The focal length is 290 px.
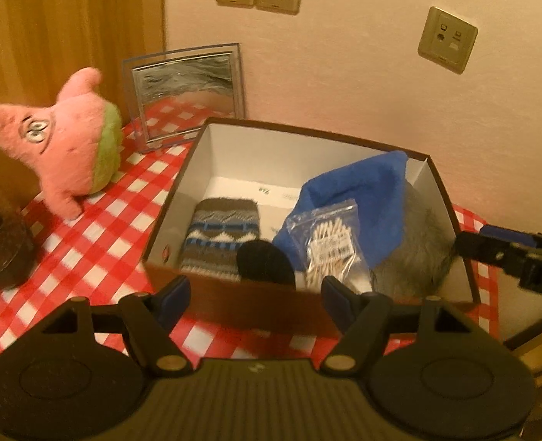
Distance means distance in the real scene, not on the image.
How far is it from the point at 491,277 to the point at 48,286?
69.8 centimetres

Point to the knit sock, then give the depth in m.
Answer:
(222,238), 0.357 m

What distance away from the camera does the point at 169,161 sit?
47.9 cm

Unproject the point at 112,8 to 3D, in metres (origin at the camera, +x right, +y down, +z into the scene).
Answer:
(-0.282, -0.383, 0.353)

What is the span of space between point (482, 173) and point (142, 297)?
0.573 meters

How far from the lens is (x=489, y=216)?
0.474 m

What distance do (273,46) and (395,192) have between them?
0.342m

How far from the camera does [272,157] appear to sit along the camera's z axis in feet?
1.380

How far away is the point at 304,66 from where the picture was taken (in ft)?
1.523

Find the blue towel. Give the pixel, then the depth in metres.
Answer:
[372, 198], 0.366 metres

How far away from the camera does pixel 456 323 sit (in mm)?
72

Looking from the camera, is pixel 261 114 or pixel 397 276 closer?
pixel 397 276

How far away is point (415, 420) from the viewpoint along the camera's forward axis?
0.041 meters

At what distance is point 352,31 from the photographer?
385 millimetres

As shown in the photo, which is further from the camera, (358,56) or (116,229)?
(358,56)

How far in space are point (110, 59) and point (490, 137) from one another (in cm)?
71.1

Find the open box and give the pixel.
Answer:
(203,182)

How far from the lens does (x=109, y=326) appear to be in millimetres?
82

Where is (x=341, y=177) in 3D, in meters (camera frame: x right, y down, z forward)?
(0.094, -0.057, 0.373)

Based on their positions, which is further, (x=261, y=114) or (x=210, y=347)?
(x=261, y=114)
